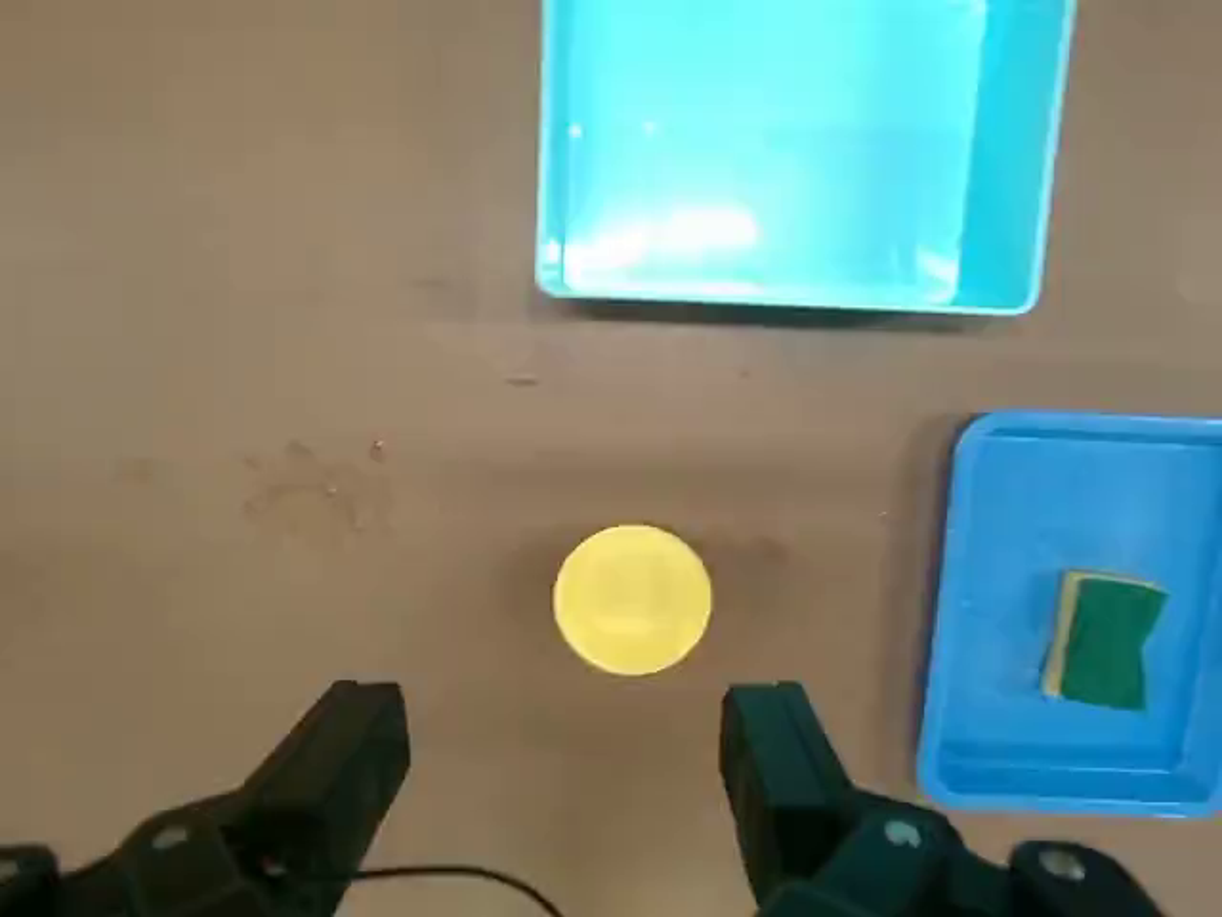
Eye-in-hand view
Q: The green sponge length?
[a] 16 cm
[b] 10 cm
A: [b] 10 cm
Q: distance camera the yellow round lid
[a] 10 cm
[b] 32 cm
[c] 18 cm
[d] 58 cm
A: [d] 58 cm
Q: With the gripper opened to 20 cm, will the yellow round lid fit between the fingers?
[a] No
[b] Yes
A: [b] Yes
